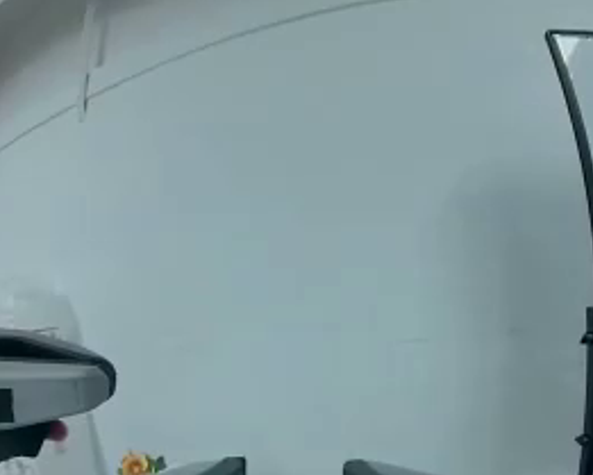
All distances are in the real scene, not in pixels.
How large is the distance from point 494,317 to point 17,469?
1.775 m

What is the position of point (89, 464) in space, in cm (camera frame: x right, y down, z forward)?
(-86.6, 89.9, 109.2)

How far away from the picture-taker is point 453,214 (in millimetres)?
886

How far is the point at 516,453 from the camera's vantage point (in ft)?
2.365

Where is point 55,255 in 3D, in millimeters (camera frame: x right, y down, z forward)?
(-1060, 48, 1347)

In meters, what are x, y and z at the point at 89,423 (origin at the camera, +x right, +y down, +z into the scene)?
(-0.869, 0.741, 1.163)

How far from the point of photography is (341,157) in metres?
1.007

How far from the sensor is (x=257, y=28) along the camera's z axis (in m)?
1.181

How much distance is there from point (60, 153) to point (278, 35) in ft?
3.597

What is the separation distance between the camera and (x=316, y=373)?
0.930 metres

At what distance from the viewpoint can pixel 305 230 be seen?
39.63 inches

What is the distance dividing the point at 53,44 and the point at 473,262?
229.7 centimetres

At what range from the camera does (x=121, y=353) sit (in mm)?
1159

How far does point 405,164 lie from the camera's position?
947 millimetres

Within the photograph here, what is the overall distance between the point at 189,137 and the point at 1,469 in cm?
157.3

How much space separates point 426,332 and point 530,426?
0.398 m

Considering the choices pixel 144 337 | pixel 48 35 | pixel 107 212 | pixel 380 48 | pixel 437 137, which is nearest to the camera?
pixel 437 137

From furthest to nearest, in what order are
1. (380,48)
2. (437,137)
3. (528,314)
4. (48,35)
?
1. (48,35)
2. (380,48)
3. (437,137)
4. (528,314)

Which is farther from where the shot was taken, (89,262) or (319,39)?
(89,262)

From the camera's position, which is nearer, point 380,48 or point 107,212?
point 380,48

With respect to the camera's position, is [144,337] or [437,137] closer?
[437,137]

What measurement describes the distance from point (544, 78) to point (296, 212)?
0.843 meters

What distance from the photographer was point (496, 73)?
2.971 feet
